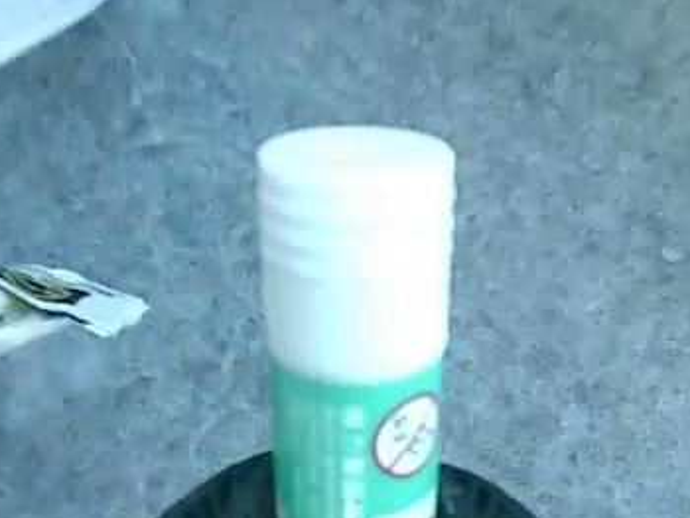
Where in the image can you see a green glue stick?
(355,290)

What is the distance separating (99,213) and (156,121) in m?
0.031

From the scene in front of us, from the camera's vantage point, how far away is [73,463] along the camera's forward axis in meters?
0.260

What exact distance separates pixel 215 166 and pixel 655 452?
0.153 m

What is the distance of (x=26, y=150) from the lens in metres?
0.256

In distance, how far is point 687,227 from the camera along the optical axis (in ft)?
0.834

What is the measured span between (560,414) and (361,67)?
11.6 cm

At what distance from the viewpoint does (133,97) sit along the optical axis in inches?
10.06

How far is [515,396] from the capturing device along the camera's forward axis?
25.6cm

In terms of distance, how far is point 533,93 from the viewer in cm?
25.3

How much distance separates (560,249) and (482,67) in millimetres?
56

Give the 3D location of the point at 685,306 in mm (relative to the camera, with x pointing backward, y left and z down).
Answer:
(-255, -100, 14)

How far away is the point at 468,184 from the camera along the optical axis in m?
0.255

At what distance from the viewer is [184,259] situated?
257mm

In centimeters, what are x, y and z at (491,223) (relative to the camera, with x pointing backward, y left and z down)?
(-25.5, -4.2, -1.0)
